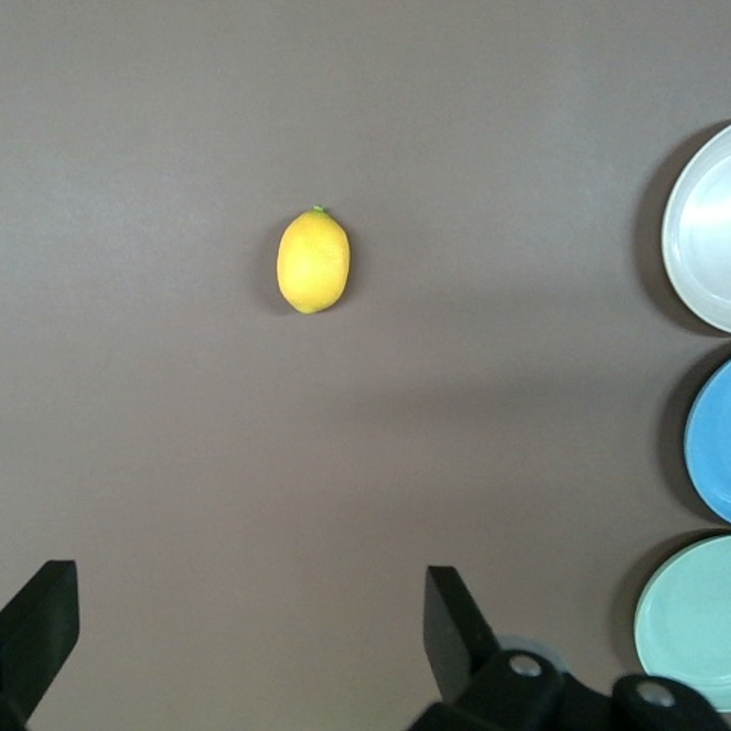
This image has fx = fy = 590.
[request] to get to the lemon, which way does the gripper go and how far on each axis
(Unit: cm) Return JSON. Count right and up and forward as positive.
[reply] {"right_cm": 2.9, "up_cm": 13.3, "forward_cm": 34.3}
